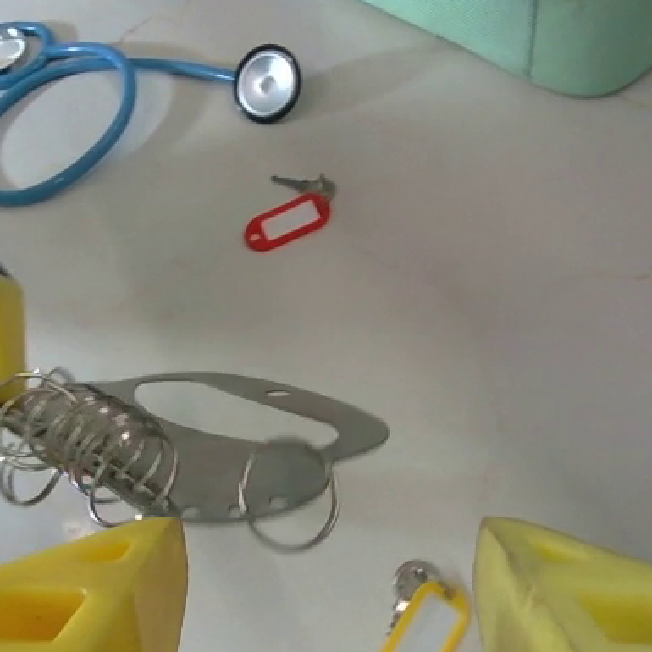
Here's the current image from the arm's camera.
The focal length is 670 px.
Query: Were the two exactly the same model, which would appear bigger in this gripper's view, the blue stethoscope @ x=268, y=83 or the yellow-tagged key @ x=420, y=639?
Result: the yellow-tagged key
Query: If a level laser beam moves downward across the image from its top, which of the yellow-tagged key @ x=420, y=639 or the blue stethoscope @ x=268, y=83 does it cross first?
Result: the blue stethoscope
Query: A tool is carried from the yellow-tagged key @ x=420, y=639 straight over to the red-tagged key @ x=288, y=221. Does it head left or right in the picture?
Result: left
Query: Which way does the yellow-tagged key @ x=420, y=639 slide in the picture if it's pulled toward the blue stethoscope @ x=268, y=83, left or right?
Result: left
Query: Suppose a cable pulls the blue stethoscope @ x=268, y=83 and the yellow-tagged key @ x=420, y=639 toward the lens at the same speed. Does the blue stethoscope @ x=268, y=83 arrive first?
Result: no
